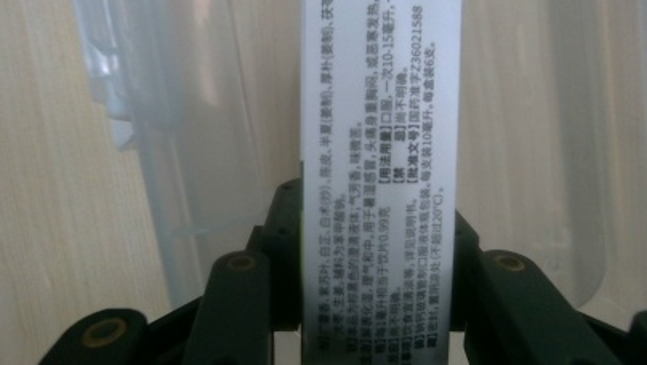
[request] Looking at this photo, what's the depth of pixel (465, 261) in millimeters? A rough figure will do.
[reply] 79 millimetres
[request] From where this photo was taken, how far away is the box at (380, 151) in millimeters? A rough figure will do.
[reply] 68 millimetres
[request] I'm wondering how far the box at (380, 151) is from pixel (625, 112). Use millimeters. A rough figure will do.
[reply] 191 millimetres
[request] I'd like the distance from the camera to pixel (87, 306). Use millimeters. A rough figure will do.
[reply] 192 millimetres
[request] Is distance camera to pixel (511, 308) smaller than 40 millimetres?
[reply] no
